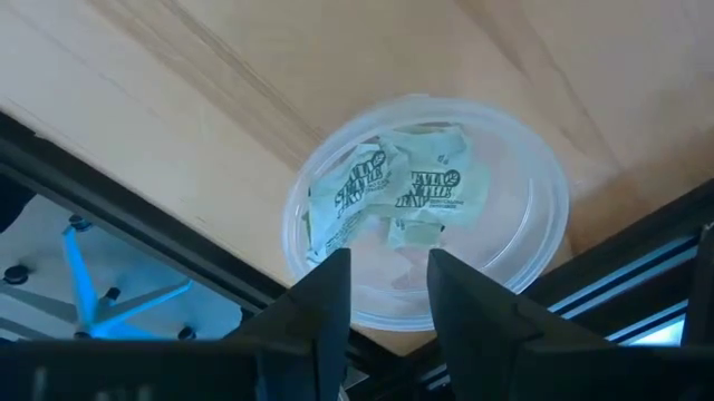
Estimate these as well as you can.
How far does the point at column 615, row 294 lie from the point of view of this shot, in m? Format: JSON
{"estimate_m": 0.205}
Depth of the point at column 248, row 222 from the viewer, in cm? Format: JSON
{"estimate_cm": 19.3}
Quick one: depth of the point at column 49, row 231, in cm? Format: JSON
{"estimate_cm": 115.6}
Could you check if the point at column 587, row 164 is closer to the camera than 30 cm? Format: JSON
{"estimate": true}
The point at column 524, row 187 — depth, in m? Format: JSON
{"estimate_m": 0.180}
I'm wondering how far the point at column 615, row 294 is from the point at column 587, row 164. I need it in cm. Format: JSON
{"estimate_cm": 8.4}
